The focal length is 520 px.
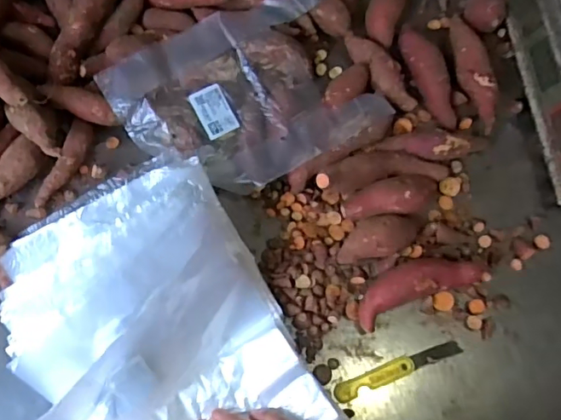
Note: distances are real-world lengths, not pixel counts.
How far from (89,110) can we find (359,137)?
31.8cm

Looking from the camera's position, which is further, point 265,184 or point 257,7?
point 257,7

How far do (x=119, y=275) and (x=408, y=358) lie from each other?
325mm

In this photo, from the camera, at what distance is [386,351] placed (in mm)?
580

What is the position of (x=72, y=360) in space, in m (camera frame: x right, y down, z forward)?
(-0.188, 0.137, 0.437)

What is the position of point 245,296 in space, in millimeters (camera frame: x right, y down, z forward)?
(-38, 90, 536)

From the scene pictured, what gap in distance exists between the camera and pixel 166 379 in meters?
0.48

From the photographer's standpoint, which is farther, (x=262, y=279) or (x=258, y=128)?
(x=258, y=128)

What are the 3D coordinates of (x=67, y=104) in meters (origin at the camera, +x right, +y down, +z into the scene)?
(-0.248, -0.123, 0.573)

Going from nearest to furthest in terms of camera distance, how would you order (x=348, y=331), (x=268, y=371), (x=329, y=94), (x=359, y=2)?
(x=268, y=371)
(x=348, y=331)
(x=329, y=94)
(x=359, y=2)

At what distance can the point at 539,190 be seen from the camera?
67.2 cm

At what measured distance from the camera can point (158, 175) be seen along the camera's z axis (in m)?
0.52

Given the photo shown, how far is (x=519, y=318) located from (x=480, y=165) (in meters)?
0.19

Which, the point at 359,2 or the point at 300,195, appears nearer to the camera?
the point at 300,195

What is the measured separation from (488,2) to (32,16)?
22.80 inches

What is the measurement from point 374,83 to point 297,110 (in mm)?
112

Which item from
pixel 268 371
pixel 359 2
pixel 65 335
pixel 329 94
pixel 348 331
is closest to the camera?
pixel 65 335

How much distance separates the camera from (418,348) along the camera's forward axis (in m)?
0.58

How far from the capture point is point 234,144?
61.4 centimetres

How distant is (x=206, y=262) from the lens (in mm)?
464

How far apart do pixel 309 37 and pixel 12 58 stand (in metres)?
0.38

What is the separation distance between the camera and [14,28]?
2.035 ft

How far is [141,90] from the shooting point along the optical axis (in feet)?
1.95
